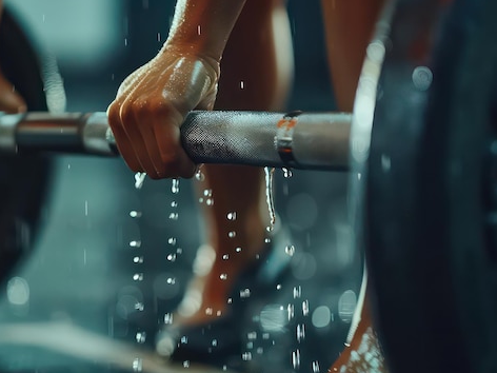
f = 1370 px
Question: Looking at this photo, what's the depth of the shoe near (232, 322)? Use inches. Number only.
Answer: 65.7

